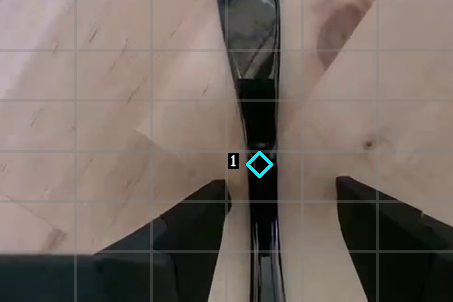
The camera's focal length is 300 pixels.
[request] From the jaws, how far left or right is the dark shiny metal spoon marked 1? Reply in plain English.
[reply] About 0.8 cm left.
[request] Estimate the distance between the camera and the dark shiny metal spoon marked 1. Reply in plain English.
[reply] Approximately 10.7 cm.
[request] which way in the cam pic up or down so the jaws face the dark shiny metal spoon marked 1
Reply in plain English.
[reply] I'd say up.
